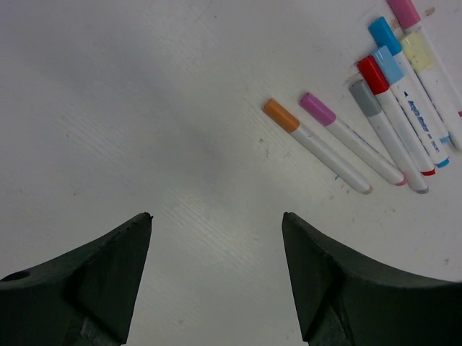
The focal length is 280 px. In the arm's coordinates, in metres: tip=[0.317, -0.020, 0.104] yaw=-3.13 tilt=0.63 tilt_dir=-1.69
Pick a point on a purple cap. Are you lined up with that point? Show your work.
Purple cap: at (310, 104)
Going straight down, the gripper lands at: (213, 179)
Offset right in the image ≈ 0.079 m
Offset up in the image ≈ 0.063 m
Image right, in the arm's axes = (cos(yaw), sin(yaw)) = (cos(-3.13), sin(-3.13)) = (-1.000, -0.012)
Image up, in the arm's axes = (-sin(yaw), cos(yaw)) = (0.012, -1.000)
Move = offset right × image right + offset up × image up = 0.079 × (-1.000, -0.012) + 0.063 × (0.012, -1.000) = (-0.078, -0.064) m
Goal = tip + move = (0.317, -0.020) + (-0.078, -0.064) = (0.239, -0.084) m
Length of the move = √((-0.078)² + (-0.064)²) = 0.101 m
Lined up (within 0.02 m)? 0.101 ≥ 0.02, so no
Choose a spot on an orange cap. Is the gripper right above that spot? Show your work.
Orange cap: at (273, 109)
Going straight down, the gripper lands at: (213, 179)
Offset right in the image ≈ 0.048 m
Offset up in the image ≈ 0.058 m
Image right, in the arm's axes = (cos(yaw), sin(yaw)) = (cos(-3.13), sin(-3.13)) = (-1.000, -0.012)
Image up, in the arm's axes = (-sin(yaw), cos(yaw)) = (0.012, -1.000)
Move = offset right × image right + offset up × image up = 0.048 × (-1.000, -0.012) + 0.058 × (0.012, -1.000) = (-0.047, -0.059) m
Goal = tip + move = (0.317, -0.020) + (-0.047, -0.059) = (0.270, -0.079) m
Length of the move = √((-0.047)² + (-0.059)²) = 0.075 m
Lined up (within 0.02 m)? 0.075 ≥ 0.02, so no
